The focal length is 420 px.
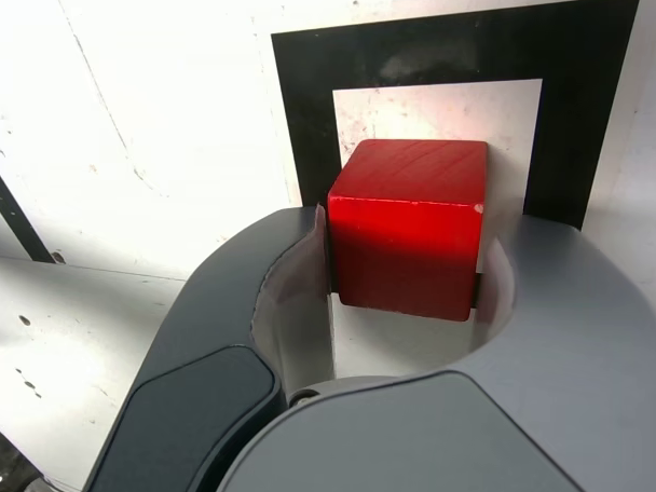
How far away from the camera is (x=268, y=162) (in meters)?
0.16

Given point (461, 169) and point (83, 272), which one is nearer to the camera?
point (461, 169)

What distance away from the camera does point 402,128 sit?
136mm

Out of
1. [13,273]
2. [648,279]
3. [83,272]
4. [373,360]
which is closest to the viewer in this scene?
[648,279]

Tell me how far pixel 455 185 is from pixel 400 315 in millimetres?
88

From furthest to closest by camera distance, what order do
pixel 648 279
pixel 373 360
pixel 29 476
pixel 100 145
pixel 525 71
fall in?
pixel 29 476
pixel 373 360
pixel 100 145
pixel 648 279
pixel 525 71

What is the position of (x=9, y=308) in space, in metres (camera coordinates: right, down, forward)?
(-0.234, 0.046, 0.301)

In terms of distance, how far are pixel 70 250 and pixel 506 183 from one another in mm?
227

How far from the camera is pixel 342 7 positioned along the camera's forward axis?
12.1 cm

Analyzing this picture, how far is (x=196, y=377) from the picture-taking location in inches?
2.81

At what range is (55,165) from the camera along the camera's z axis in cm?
19.7

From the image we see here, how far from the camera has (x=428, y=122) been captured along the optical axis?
132mm

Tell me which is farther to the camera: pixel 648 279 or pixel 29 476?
pixel 29 476

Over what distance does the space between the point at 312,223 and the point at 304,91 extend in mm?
54

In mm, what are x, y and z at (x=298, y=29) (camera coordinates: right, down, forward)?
(-9, -66, 128)

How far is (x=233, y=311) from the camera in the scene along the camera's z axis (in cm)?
8.3

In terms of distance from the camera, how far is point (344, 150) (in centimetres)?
14.7

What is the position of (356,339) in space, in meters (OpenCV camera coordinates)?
(0.014, 0.045, 0.203)

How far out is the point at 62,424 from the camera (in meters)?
0.42

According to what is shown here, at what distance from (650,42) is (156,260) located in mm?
208

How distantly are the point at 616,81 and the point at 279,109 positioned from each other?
99mm

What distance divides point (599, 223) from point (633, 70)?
0.05 metres

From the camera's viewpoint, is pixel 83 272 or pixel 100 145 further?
pixel 83 272
